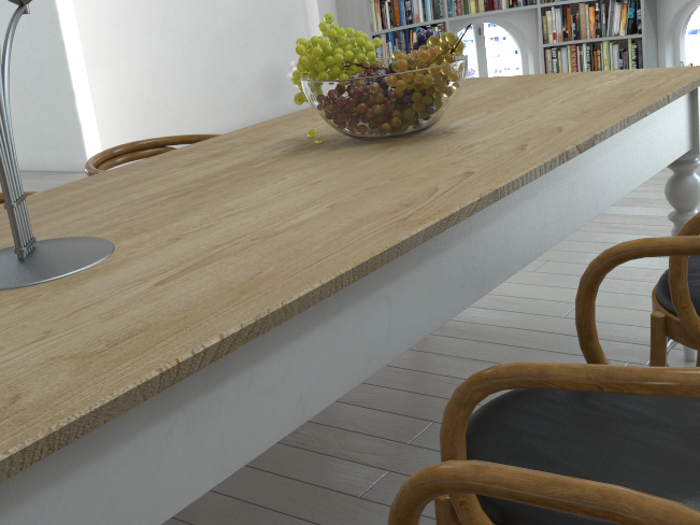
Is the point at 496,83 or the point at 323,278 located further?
the point at 496,83

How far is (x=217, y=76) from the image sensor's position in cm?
771

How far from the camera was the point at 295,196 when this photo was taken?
1.66 meters

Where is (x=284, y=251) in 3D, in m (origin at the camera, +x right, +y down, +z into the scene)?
(-0.09, -0.02, 1.34)

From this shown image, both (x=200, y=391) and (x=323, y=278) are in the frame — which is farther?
(x=323, y=278)

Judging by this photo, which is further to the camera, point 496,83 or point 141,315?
point 496,83

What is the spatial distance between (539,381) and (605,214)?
10.6 ft

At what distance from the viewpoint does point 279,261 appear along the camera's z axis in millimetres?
1288

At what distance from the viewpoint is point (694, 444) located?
51.7 inches

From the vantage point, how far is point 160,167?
2.12m

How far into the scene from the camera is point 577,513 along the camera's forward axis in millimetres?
846

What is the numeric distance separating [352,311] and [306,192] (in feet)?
1.41

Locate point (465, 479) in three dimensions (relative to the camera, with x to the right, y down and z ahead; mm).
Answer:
(108, 205, 915)

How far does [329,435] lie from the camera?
2523 millimetres

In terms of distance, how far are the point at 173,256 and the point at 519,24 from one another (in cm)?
878

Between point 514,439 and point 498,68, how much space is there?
26305 mm

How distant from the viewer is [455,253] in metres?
1.52

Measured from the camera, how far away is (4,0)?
6.91m

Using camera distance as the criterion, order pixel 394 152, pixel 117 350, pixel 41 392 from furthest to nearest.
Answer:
pixel 394 152, pixel 117 350, pixel 41 392

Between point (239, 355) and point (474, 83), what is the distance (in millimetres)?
1830

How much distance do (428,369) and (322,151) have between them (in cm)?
102

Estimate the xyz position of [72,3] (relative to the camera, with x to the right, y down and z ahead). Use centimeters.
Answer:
(-193, -180, 649)

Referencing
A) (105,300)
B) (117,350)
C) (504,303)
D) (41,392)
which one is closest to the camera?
(41,392)
